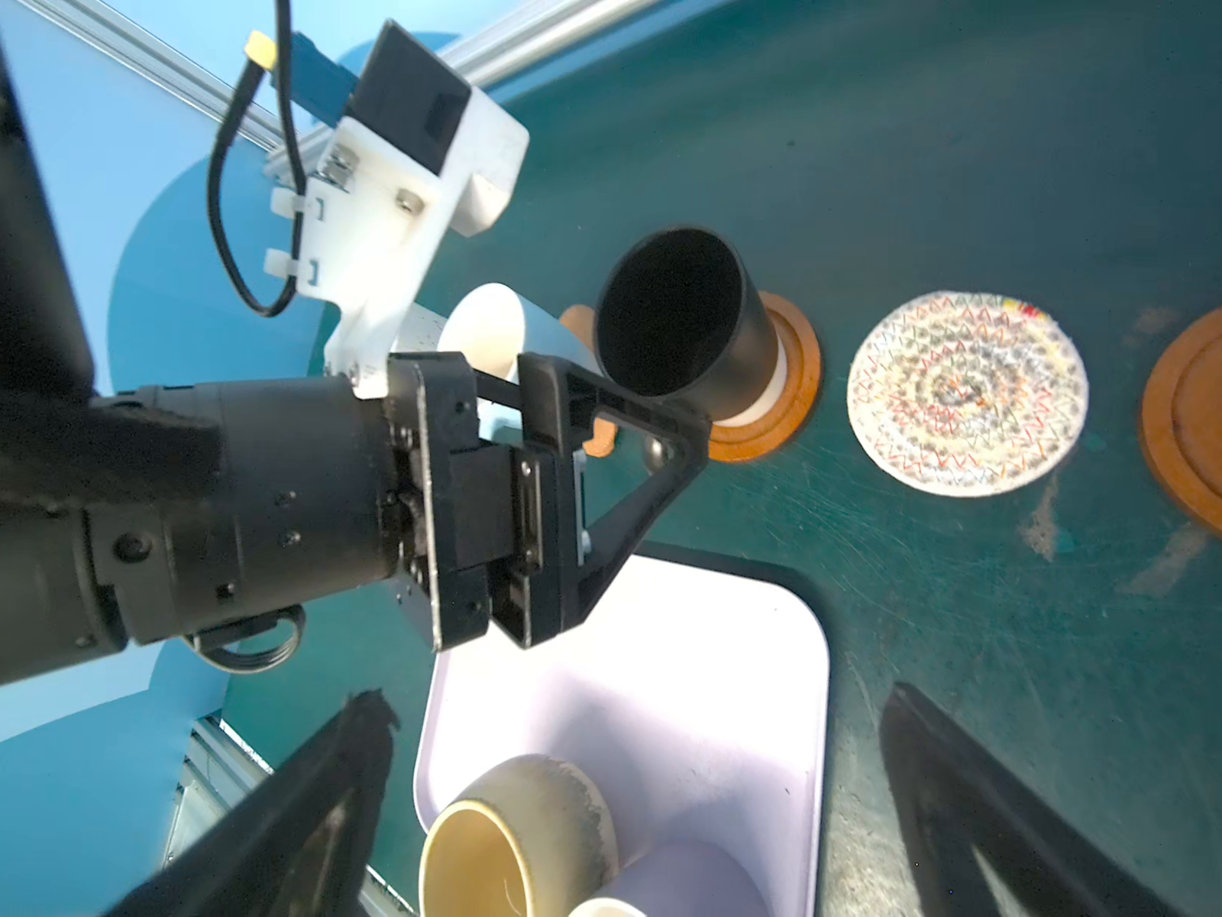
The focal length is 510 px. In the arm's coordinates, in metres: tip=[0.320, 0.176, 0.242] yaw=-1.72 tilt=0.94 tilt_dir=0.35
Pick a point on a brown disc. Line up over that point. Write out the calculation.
Brown disc: pixel (738, 444)
Where the gripper would land: (852, 641)
Offset right in the image ~ -0.052 m
Offset up in the image ~ 0.111 m
Image right, in the arm's axes = (cos(yaw), sin(yaw)) = (cos(-1.72), sin(-1.72)) = (-0.149, -0.989)
Image up, in the arm's axes = (-sin(yaw), cos(yaw)) = (0.989, -0.149)
Move = offset right * image right + offset up * image up = -0.052 * (-0.149, -0.989) + 0.111 * (0.989, -0.149) = (0.118, 0.035) m
Target = tip + move = (0.320, 0.176) + (0.118, 0.035) = (0.438, 0.211) m
Distance to move = sqrt(0.118**2 + 0.035**2) = 0.123 m
Lined up to begin with (within 0.02 m)? 0.123 >= 0.02, so no
